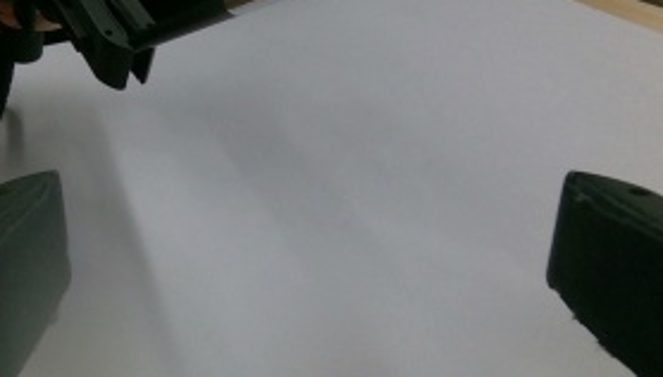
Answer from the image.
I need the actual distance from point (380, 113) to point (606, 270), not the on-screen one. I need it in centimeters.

27

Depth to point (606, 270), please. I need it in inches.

3

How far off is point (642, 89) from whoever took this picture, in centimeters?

37

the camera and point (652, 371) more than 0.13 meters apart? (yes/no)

no

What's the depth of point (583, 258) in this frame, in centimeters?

9

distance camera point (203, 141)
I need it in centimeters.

33

